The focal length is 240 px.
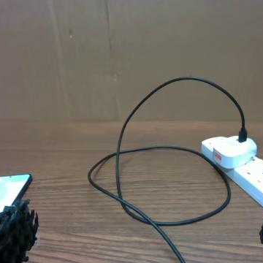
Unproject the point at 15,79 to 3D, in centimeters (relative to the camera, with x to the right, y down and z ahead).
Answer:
(-31.3, -14.0, 67.6)

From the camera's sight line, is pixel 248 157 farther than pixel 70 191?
No

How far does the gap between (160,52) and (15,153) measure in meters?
0.404

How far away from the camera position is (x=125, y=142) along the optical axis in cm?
54.4

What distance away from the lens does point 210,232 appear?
0.297m

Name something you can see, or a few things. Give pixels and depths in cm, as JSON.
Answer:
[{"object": "white adapter", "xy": [230, 152], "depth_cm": 36.5}, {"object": "brown cardboard wall", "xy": [157, 59], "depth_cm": 57.3}]

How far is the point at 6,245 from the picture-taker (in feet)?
0.264

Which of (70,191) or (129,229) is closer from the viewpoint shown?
(129,229)

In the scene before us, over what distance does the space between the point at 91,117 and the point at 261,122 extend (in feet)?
1.479

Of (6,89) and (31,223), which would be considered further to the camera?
(6,89)

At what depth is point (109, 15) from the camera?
556 mm

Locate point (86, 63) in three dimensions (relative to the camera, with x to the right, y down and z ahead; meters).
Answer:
(-0.112, -0.172, 0.615)

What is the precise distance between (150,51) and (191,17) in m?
0.120

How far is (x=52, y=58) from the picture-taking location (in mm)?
629

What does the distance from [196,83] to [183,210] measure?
346 mm

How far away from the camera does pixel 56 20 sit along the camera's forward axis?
0.585 meters

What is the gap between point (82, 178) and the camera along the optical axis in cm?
43.4

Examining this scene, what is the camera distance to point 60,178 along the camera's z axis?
0.441 m
